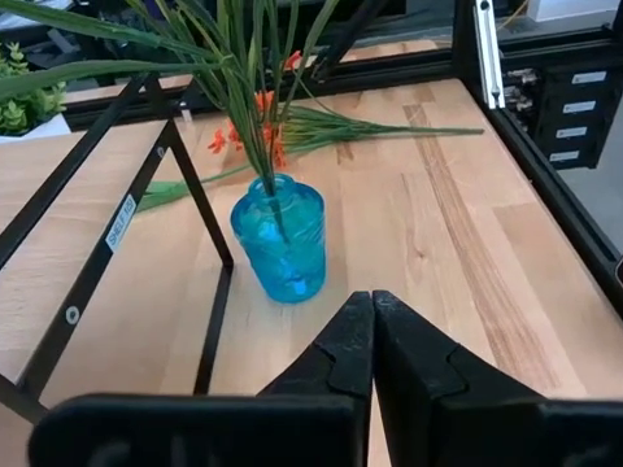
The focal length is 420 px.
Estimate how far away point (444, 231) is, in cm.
38.9
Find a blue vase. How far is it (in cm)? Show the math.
Position in the image: (284, 247)
Edges: (240, 240), (324, 237)
Apparent size = sqrt((324 - 240)^2 + (240 - 237)^2) = 84 px
Physical size: about 6.3 cm
Depth = focal length * physical size / apparent size = 420 * 6.3 / 84 = 31.5 cm
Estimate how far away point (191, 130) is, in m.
0.614
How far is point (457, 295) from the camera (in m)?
0.333
